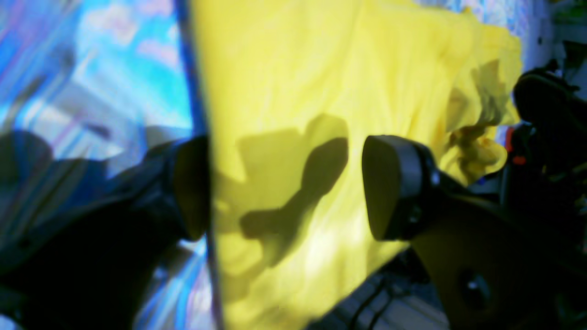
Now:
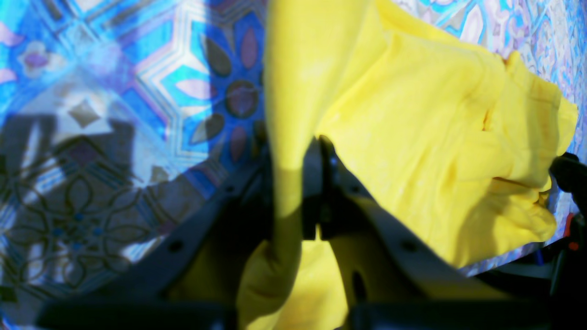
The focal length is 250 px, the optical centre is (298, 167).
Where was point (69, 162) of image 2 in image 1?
out of view
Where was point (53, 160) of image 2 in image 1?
out of view
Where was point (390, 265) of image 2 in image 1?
on the gripper
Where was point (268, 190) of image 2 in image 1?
moved
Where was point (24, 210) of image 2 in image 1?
out of view
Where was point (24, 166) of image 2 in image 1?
out of view
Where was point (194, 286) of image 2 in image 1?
on the gripper
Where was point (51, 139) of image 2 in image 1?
out of view
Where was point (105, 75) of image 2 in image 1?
out of view
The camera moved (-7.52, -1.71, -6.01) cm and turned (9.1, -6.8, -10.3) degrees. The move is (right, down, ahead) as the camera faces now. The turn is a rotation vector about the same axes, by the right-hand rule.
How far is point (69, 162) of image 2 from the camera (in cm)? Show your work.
Match in image 1: out of view, so can't triangulate
Estimated depth ≈ 8.9 cm
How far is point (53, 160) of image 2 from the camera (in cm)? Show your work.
Match in image 1: out of view, so can't triangulate
Estimated depth ≈ 8.7 cm
